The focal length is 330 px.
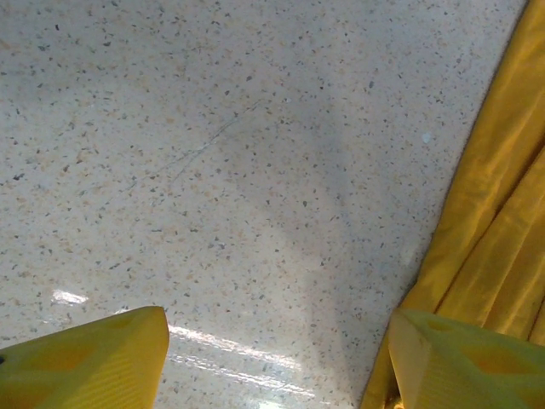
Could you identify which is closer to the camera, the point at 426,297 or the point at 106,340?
the point at 106,340

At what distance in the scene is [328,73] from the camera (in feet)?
0.80

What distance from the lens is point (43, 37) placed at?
198 mm

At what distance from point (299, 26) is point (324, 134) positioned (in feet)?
0.26

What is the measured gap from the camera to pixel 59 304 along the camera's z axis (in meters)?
0.21

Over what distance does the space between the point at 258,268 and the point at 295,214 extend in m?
0.05

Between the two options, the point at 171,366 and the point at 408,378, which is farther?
the point at 171,366

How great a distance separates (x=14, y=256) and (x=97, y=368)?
0.19 metres

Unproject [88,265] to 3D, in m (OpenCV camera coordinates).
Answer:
(-0.117, 0.039, 0.210)

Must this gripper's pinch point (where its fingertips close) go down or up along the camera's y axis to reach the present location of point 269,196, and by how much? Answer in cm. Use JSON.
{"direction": "up", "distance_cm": 4.0}

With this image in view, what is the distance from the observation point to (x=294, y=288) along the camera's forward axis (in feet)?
0.80

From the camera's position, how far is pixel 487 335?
0.237 feet

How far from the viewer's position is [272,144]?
0.24 meters

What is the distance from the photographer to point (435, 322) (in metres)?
0.08

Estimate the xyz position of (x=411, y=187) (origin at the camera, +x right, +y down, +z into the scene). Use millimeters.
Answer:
(112, -13, 266)

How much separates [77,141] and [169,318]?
0.13m

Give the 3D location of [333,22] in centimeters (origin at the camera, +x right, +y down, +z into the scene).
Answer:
(4.5, -13.4, 24.3)

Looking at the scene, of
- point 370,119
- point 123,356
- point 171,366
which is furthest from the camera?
point 370,119

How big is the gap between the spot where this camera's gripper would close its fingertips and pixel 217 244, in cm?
14.2

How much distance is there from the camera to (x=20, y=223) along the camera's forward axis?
0.654 ft

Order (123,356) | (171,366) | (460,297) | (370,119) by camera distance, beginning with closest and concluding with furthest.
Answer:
(123,356), (171,366), (370,119), (460,297)

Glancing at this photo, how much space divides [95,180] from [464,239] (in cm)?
28.2

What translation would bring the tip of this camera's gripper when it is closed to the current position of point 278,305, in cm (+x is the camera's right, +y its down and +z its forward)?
(0.3, 4.0, 14.9)

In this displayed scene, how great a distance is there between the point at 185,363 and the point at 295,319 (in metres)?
0.08

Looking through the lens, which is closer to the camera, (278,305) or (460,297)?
(278,305)

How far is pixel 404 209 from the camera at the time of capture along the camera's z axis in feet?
0.87

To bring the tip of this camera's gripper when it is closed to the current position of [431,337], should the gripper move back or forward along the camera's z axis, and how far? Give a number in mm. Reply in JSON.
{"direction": "back", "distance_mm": 22}
